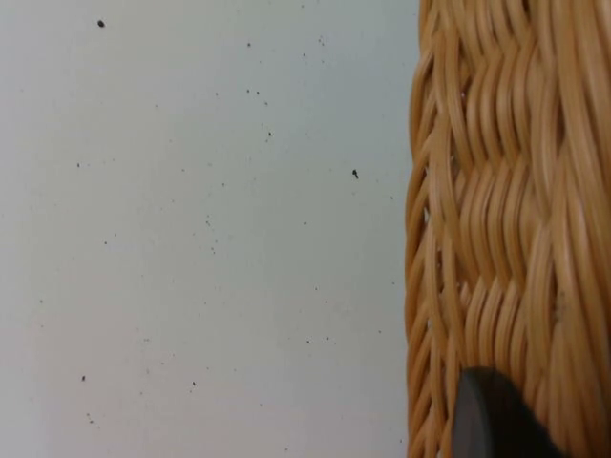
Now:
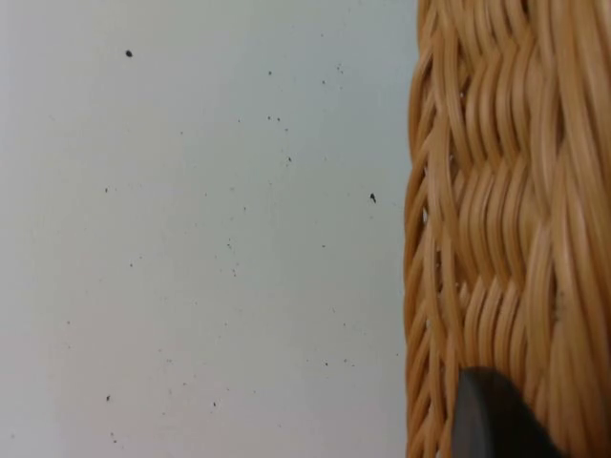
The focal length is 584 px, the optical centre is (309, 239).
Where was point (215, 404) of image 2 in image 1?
[193, 383]
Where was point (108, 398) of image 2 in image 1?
[83, 378]
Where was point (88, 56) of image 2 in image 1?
[61, 30]
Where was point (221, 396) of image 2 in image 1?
[199, 377]
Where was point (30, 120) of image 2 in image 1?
[0, 95]
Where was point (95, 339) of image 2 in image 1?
[70, 319]
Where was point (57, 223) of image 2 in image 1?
[30, 202]
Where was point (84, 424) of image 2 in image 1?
[59, 405]
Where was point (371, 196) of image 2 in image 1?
[354, 172]
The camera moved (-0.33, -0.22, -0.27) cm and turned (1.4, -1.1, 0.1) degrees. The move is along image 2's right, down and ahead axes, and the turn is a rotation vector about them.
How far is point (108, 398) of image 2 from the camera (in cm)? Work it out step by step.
Match in image 1: (83, 378)
Lens distortion: small
Corrected for the turn = (83, 378) rotated by (-1.4, 1.1, -0.1) degrees = (95, 392)
Disparity in x = 95 - 108 = -13 px
Pixels from centre = 95 - 309 = -214 px
Depth = (focal length * move right - pixels from centre * move ahead) / disparity = (584 * (-0.33) - (-214) * (-0.27)) / (-13) = (-192.72 - 57.78) / (-13) = -250.5 / (-13) = 19.3 cm
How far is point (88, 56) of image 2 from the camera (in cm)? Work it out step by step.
Match in image 1: (61, 30)
Lens distortion: small
Corrected for the turn = (61, 30) rotated by (-1.4, 1.1, -0.1) degrees = (76, 48)
Disparity in x = 76 - 88 = -12 px
Pixels from centre = 76 - 309 = -233 px
Depth = (focal length * move right - pixels from centre * move ahead) / disparity = (584 * (-0.33) - (-233) * (-0.27)) / (-12) = (-192.72 - 62.91) / (-12) = -255.63 / (-12) = 21.3 cm
